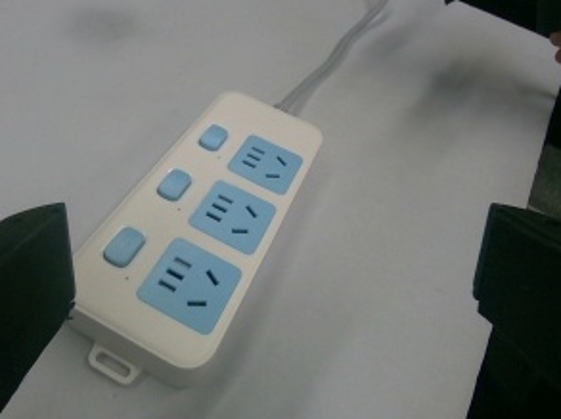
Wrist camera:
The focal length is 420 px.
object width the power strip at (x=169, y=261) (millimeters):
69
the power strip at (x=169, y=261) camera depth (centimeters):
18.1
